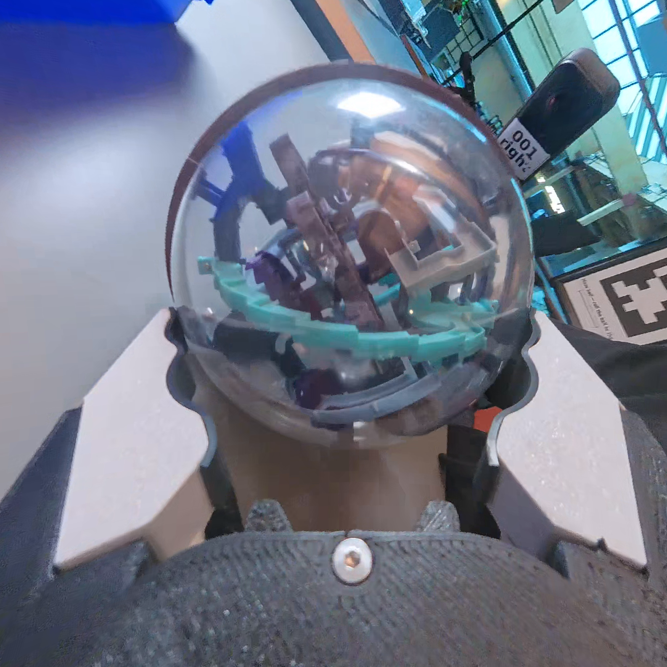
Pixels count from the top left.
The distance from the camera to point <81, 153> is 182 millimetres.
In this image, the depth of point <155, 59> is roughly 255 millimetres.
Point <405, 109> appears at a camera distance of 114 millimetres.
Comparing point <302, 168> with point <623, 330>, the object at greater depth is point <623, 330>.
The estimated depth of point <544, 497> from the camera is 61 millimetres.
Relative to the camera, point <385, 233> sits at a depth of 117 millimetres.
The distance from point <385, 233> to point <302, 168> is 36 millimetres.
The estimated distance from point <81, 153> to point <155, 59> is 131 millimetres.
